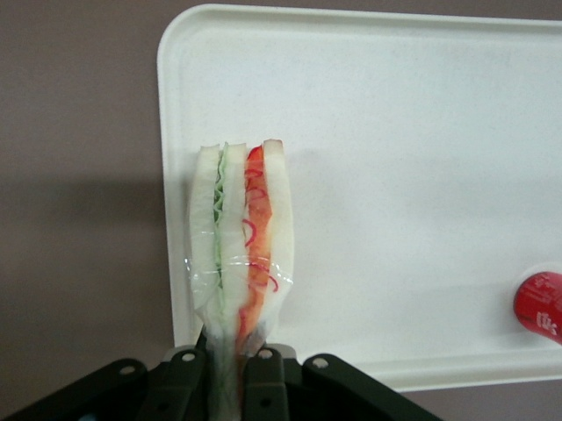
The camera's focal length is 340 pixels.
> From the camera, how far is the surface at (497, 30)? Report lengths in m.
0.236 meters
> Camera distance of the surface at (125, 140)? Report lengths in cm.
21.9 centimeters
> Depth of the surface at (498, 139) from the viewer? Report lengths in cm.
25.0 centimeters
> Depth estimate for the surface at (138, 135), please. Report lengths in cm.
22.0 centimeters
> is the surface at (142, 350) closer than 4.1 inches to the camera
No
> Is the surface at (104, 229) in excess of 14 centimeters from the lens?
Yes
